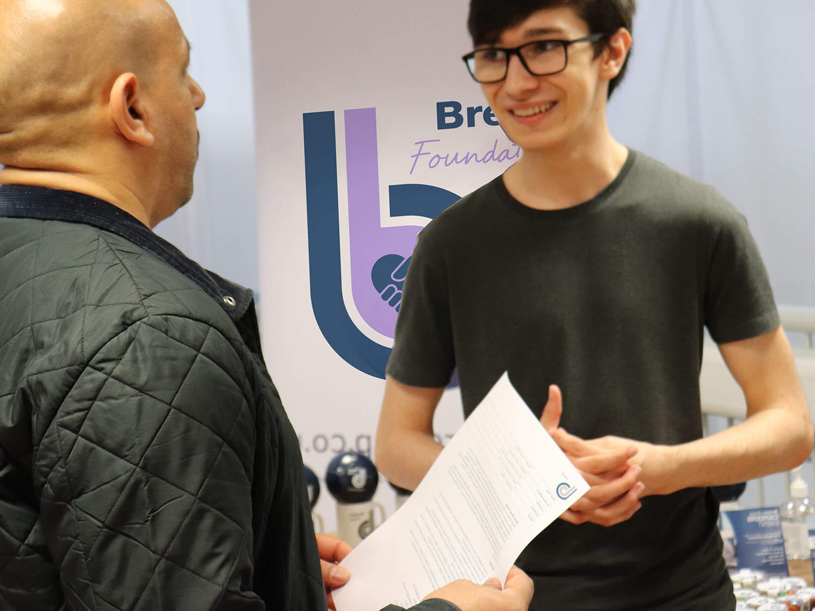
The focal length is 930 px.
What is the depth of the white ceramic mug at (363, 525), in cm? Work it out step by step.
Edges: (337, 518), (385, 518)
Actual span ≈ 11.9 cm
Span in pixels = 385 - 337 = 48 px
Depth = focal length · actual span / span in pixels = 930 · 11.9 / 48 = 230.6 cm
